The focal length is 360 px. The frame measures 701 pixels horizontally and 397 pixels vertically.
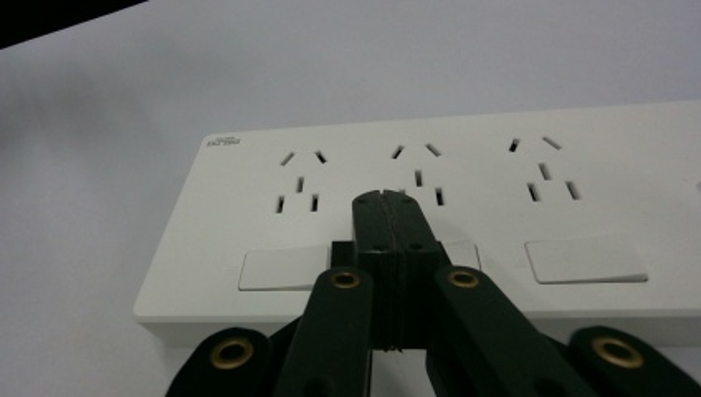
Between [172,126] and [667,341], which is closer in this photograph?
[667,341]

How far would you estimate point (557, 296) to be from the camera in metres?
0.097

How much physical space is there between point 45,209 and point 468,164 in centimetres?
20.1

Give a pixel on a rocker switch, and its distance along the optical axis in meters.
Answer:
(280, 268), 0.112 meters

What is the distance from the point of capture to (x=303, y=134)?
0.153 m

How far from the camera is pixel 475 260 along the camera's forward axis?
107mm

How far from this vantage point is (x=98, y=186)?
183 mm

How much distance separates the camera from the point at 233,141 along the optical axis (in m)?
0.156

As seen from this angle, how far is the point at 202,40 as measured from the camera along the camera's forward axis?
0.274 meters

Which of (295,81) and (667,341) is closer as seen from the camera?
(667,341)

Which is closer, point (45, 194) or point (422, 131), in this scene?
point (422, 131)

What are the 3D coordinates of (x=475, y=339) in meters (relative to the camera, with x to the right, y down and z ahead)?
(0.019, 0.021, 0.054)

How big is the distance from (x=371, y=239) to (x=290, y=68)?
18.5 cm

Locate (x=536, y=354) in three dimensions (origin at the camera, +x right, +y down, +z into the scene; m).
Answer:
(0.027, 0.022, 0.051)

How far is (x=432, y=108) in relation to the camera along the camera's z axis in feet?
0.630

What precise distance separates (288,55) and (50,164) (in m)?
0.155

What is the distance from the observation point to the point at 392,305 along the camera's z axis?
0.256 ft
